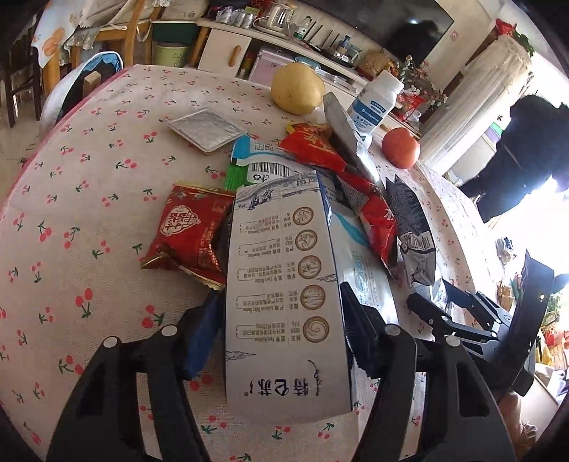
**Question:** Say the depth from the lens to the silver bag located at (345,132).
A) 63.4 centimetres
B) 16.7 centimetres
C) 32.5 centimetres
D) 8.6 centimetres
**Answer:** B) 16.7 centimetres

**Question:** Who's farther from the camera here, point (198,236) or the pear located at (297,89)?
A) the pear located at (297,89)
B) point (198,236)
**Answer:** A) the pear located at (297,89)

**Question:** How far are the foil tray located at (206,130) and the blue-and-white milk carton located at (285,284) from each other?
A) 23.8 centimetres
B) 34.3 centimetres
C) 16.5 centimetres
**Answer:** C) 16.5 centimetres

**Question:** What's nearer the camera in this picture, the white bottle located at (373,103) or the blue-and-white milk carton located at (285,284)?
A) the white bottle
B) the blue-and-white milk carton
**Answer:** B) the blue-and-white milk carton

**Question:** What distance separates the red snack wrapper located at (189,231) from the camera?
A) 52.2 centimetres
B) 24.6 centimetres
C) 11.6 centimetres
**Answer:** C) 11.6 centimetres

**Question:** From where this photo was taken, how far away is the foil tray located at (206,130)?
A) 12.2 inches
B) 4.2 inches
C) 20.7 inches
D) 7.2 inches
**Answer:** D) 7.2 inches

